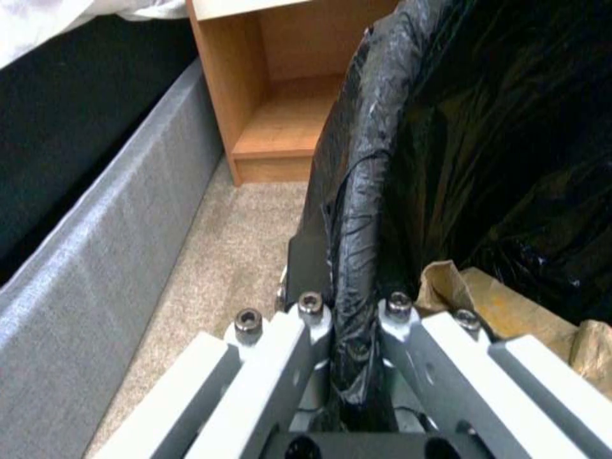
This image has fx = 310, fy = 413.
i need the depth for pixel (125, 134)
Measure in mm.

About 545mm.

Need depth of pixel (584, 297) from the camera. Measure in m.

Somewhere near 0.223m.

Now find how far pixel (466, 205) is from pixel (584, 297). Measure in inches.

About 3.9in apart.

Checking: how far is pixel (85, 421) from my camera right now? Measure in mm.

Maybe 407mm.

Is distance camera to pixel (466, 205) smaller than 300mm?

Yes

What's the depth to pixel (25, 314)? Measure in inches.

13.2in or so.

